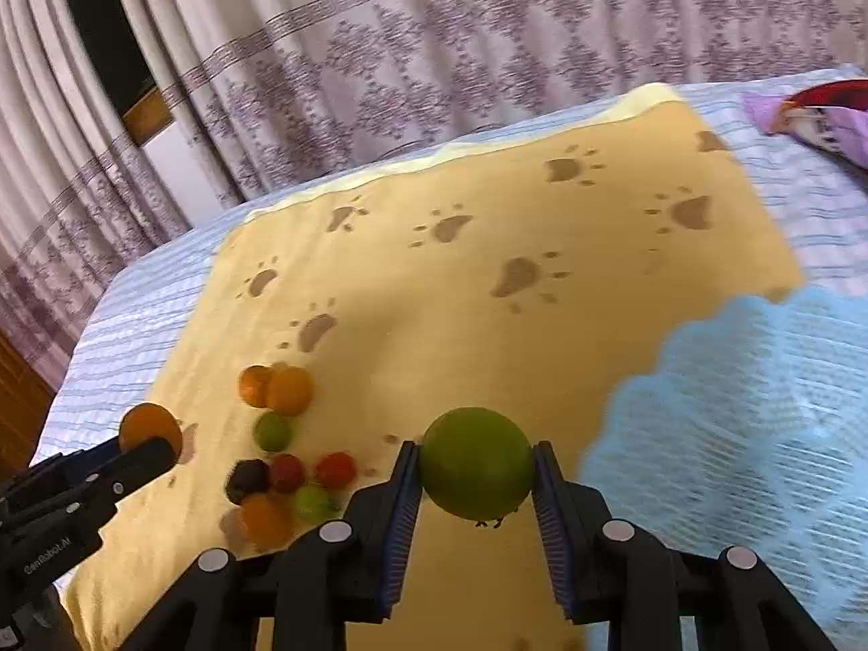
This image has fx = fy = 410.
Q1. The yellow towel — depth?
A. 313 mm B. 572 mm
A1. A. 313 mm

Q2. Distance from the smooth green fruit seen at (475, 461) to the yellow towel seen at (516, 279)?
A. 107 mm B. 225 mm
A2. B. 225 mm

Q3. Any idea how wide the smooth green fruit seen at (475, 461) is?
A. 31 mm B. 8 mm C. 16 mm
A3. A. 31 mm

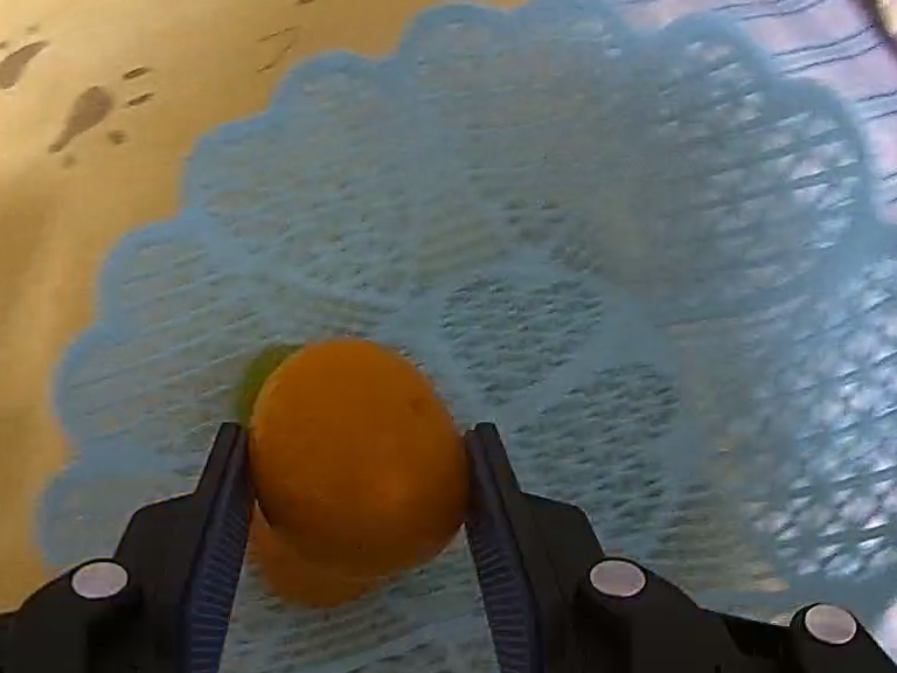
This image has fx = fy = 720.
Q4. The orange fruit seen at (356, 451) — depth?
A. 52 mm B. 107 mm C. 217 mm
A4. B. 107 mm

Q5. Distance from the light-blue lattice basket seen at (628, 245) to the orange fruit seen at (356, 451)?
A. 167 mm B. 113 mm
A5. B. 113 mm

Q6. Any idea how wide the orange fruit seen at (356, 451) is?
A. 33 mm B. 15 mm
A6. A. 33 mm

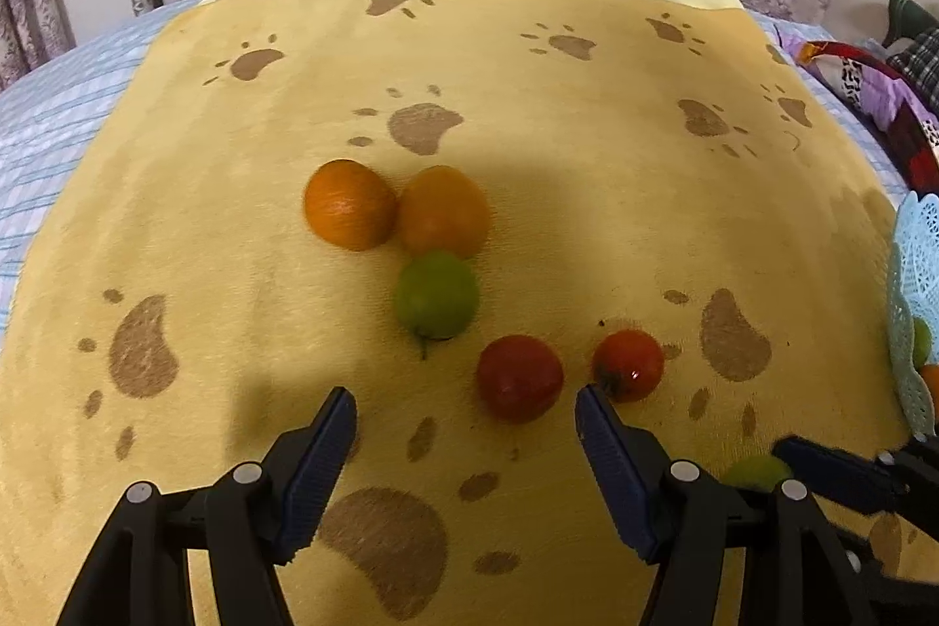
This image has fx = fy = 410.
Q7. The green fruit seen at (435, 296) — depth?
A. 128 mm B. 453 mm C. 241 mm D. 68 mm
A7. A. 128 mm

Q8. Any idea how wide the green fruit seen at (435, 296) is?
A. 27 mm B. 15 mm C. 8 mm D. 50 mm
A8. A. 27 mm

